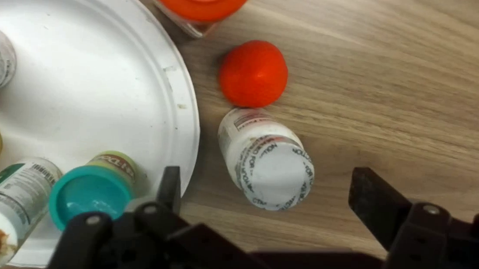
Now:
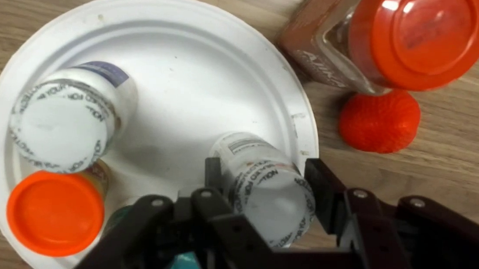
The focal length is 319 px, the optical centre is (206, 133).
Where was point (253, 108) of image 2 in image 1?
[134, 66]
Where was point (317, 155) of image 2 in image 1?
[195, 109]
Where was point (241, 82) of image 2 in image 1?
[115, 39]
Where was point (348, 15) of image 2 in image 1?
out of view
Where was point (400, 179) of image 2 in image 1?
hidden
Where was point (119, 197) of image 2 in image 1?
[11, 157]
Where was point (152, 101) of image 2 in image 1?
[31, 60]
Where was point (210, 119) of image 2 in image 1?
[93, 78]
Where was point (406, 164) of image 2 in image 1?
[295, 121]
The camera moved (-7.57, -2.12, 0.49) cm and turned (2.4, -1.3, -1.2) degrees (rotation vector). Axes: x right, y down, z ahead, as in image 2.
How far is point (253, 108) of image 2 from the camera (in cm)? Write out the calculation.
In image 1: (134, 66)
Lens distortion: small
Without the rotation = (134, 66) rotated by (-2.4, 1.3, 1.2) degrees = (143, 79)
Disparity in x = 143 − 253 = -110 px
Pixels from centre = 143 − 206 = -63 px
Depth = (focal length × move right − pixels from centre × move ahead) ÷ disparity = (319 × (-7.57) − (-63) × 0.49) ÷ (-110) = (-2414.83 − (-30.87)) ÷ (-110) = -2383.96 ÷ (-110) = 21.7 cm
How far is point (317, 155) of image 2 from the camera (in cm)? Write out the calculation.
In image 1: (195, 109)
Lens distortion: small
Without the rotation = (195, 109) rotated by (-2.4, 1.3, 1.2) degrees = (203, 122)
Disparity in x = 203 − 317 = -114 px
Pixels from centre = 203 − 206 = -3 px
Depth = (focal length × move right − pixels from centre × move ahead) ÷ disparity = (319 × (-7.57) − (-3) × 0.49) ÷ (-114) = (-2414.83 − (-1.47)) ÷ (-114) = -2413.36 ÷ (-114) = 21.2 cm
